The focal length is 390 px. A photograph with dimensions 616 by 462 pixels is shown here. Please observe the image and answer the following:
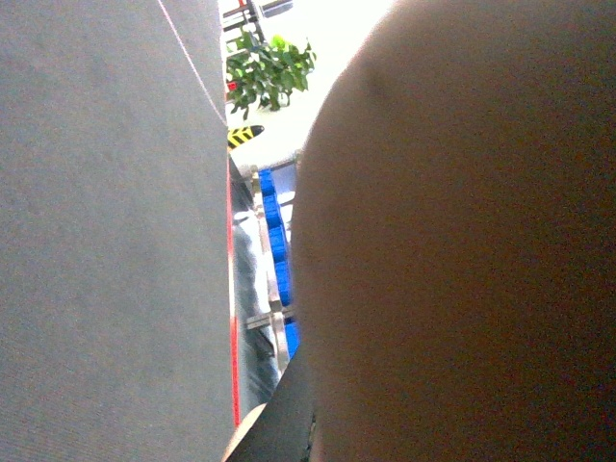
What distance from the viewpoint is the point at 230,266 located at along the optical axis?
803 millimetres

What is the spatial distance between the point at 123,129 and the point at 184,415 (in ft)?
1.276

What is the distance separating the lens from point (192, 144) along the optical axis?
81.8 centimetres

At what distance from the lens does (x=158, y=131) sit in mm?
661

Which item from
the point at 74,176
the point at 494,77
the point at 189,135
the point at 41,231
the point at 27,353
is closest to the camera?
the point at 494,77

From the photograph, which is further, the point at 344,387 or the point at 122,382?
the point at 122,382

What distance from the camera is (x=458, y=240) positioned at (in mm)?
45

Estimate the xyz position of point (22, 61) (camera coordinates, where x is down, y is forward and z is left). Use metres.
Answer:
(-0.176, 0.381, 0.288)

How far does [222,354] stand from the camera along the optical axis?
0.613 metres

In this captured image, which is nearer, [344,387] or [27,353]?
[344,387]

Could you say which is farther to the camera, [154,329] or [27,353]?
[154,329]

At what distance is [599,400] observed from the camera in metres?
0.040

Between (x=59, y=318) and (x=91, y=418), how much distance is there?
85mm

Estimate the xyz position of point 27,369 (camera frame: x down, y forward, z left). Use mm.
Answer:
(92, 271, 202)

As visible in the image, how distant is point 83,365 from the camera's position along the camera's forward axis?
12.61 inches

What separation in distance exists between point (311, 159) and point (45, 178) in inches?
15.36

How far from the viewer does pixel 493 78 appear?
0.043m

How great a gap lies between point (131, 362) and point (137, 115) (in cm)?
39.5

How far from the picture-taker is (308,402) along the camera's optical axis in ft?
0.247

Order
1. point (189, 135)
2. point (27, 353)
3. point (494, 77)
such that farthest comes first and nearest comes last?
point (189, 135) → point (27, 353) → point (494, 77)

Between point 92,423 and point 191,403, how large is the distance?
16.8 centimetres

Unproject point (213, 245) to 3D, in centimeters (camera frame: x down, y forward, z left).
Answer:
(1.3, 73.9, 19.5)

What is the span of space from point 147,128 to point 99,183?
0.222 metres
